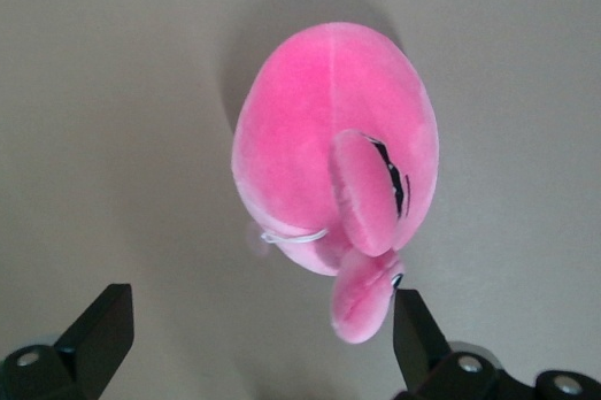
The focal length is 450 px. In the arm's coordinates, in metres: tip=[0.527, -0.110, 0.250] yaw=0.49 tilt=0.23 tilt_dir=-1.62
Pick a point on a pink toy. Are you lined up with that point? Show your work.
Pink toy: at (336, 151)
Where the gripper would land: (295, 198)
Error right in the picture: about 0.024 m
Error up in the picture: about 0.041 m
Picture right, in the arm's axes = (cos(yaw), sin(yaw)) = (cos(0.49), sin(0.49)) = (0.882, 0.471)
Picture up, in the arm's axes = (-sin(yaw), cos(yaw)) = (-0.471, 0.882)
Move = error right * picture right + error up * picture up = 0.024 * (0.882, 0.471) + 0.041 * (-0.471, 0.882) = (0.002, 0.047) m
New position = tip + move = (0.527, -0.110) + (0.002, 0.047) = (0.529, -0.063) m
Length of the move = sqrt(0.002^2 + 0.047^2) = 0.047 m
Lined up (within 0.02 m)? 0.047 >= 0.02, so no
